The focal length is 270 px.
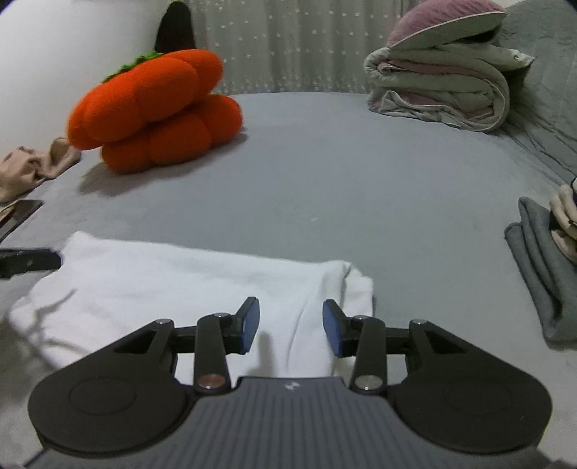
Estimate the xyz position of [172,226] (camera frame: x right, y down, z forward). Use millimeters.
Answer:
(-148, -15, 314)

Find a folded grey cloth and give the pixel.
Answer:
(540, 274)

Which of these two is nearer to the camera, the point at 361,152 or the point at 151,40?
the point at 361,152

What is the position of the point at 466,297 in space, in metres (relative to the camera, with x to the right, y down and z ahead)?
(0.158, 0.053, 0.198)

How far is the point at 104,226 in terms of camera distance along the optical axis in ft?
1.08

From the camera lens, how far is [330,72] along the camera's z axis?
1932 millimetres

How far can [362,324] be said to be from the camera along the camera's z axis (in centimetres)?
9.1

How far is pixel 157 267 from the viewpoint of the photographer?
0.24 meters

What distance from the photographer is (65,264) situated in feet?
0.80

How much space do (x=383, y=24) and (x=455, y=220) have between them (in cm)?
220.8

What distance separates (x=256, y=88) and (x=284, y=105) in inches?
59.81

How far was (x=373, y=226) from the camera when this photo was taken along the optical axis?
0.29 meters

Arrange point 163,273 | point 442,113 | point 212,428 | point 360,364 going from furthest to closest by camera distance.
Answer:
point 442,113, point 163,273, point 360,364, point 212,428

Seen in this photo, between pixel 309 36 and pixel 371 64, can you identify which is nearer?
pixel 371 64

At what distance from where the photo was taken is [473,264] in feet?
0.75

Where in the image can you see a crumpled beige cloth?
[32,169]

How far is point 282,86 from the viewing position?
2100mm

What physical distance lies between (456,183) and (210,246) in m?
0.38

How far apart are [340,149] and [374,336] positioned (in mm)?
469
